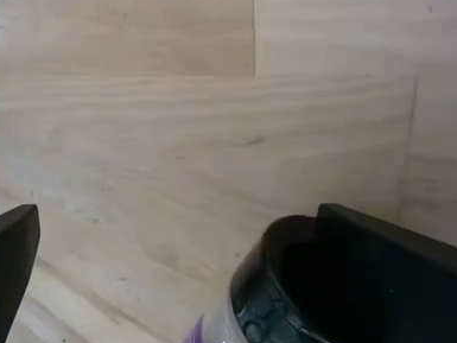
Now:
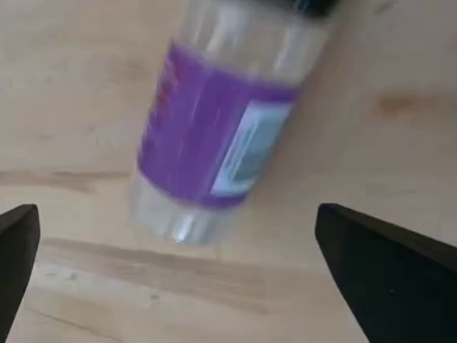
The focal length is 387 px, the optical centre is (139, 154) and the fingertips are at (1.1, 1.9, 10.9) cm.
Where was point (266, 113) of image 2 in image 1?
out of view
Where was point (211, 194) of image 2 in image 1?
out of view
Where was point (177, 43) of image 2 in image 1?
[203, 327]
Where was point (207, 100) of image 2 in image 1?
out of view
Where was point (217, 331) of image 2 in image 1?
out of view
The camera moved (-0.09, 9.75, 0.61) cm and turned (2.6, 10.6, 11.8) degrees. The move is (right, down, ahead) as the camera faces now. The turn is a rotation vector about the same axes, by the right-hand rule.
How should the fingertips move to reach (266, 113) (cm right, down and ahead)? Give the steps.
In image 1: out of view, so can't triangulate
Depth by eye ~ 11.9 cm
Right of the camera = (x - centre x) * depth / focal length = (266 - 139) * 11.9 / 387 = 3.9 cm
Down from the camera = (y - centre y) * depth / focal length = (113 - 154) * 11.9 / 387 = -1.3 cm
Offset = (right, down, depth) - fingertips = (3.9, -1.3, 11.9) - (1.1, 1.9, 10.9) = (2.8, -3.2, 1.0) cm
Between the fingers? no
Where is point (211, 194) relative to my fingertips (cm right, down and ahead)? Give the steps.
In image 1: out of view, so can't triangulate
Depth by eye ~ 13.3 cm
Right of the camera = (x - centre x) * depth / focal length = (211 - 139) * 13.3 / 387 = 2.5 cm
Down from the camera = (y - centre y) * depth / focal length = (194 - 154) * 13.3 / 387 = 1.4 cm
Offset = (right, down, depth) - fingertips = (2.5, 1.4, 13.3) - (1.1, 1.9, 10.9) = (1.4, -0.5, 2.4) cm
Between the fingers? no
